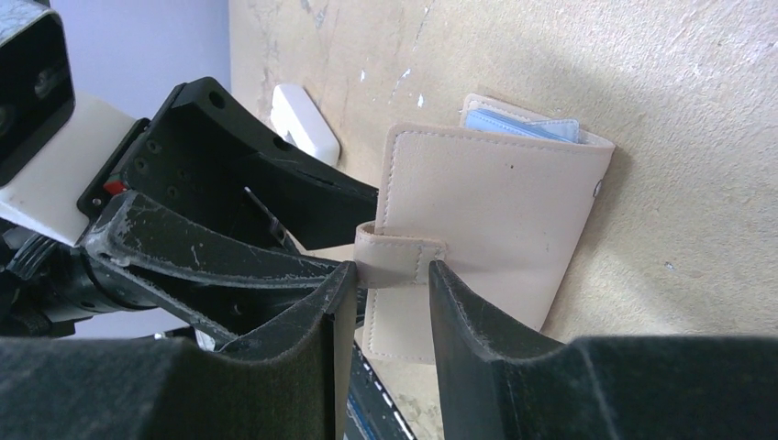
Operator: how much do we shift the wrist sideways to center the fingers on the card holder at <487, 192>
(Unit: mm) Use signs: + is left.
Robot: -33
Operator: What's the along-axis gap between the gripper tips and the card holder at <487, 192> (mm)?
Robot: 14
